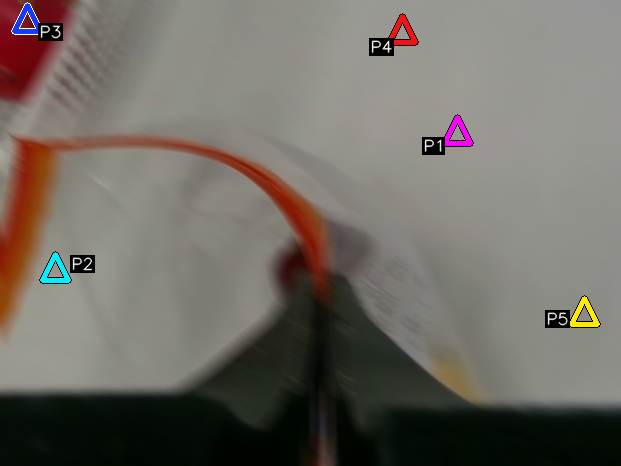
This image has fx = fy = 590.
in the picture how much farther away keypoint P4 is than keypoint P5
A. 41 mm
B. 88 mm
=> B.
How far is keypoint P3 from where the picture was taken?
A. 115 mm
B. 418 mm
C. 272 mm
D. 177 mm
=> B.
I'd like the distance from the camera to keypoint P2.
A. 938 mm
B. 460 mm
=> B.
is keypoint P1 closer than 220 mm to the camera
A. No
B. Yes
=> A.
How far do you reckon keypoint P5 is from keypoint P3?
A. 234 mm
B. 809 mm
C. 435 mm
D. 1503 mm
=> C.
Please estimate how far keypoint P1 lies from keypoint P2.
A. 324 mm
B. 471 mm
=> A.
